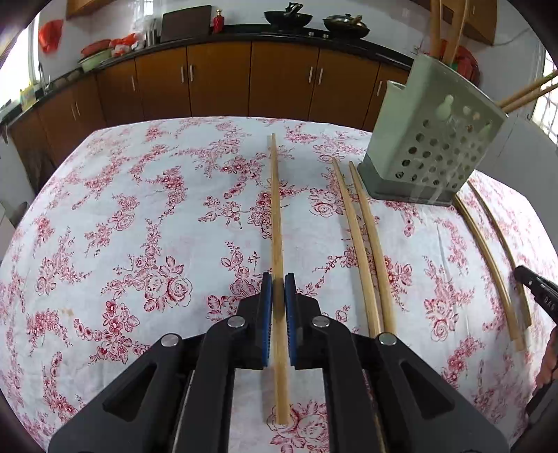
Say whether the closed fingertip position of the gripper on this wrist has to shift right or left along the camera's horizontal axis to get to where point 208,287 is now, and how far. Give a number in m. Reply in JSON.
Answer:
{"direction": "left", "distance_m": 0.043}

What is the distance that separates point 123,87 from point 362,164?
1594mm

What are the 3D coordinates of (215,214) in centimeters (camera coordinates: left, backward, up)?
(4.9, -16.2, 1.0)

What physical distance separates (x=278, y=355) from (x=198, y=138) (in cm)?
23.7

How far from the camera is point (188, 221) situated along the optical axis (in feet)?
0.51

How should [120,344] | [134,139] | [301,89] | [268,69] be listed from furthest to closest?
[301,89]
[268,69]
[134,139]
[120,344]

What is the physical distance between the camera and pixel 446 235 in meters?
0.17

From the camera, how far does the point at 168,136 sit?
233 millimetres

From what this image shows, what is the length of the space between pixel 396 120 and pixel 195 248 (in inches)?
7.37

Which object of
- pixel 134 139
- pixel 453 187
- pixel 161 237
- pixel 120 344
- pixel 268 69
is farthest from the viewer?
pixel 268 69

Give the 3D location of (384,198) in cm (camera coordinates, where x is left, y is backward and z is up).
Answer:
(-10.4, -19.3, 2.8)

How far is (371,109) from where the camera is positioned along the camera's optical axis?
45.26 inches

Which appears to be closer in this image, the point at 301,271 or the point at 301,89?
the point at 301,271

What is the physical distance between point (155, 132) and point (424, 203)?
35.0 centimetres

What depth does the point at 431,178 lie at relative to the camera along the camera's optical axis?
0.567 ft

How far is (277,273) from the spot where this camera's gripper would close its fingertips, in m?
0.006

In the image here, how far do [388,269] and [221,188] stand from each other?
15.2 centimetres

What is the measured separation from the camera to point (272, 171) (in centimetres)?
19.8

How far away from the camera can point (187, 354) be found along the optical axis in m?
0.07

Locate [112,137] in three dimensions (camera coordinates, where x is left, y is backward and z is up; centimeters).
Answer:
(25.9, -24.0, 14.0)

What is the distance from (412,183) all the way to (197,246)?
0.20 metres

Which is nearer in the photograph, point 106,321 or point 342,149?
point 106,321

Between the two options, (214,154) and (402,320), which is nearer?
(402,320)

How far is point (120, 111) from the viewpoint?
106.6 cm

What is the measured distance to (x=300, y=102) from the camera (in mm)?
1154

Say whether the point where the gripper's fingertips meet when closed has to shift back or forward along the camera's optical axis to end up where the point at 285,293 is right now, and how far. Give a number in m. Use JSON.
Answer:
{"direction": "back", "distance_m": 0.025}

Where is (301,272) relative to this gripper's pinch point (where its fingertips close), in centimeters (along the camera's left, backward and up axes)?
(-1.5, -0.7, 0.5)
